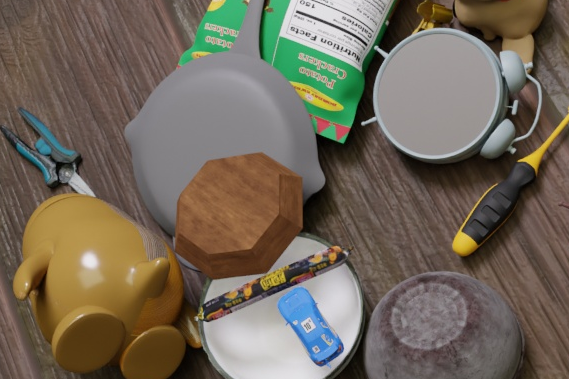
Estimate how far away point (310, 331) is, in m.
0.753
